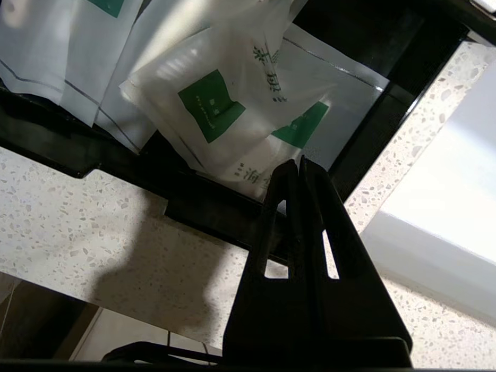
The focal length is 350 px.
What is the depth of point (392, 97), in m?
0.174
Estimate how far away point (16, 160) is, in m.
0.217
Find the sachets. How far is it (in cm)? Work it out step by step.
Position in the image: (227, 110)
Edges: (199, 32), (268, 134)
Apparent size = sqrt((268 - 199)^2 + (134 - 32)^2) = 123 px
Real size ≈ 5.9 cm
Depth = focal length * real size / apparent size = 350 * 5.9 / 123 = 16.8 cm
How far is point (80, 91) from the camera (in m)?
0.178
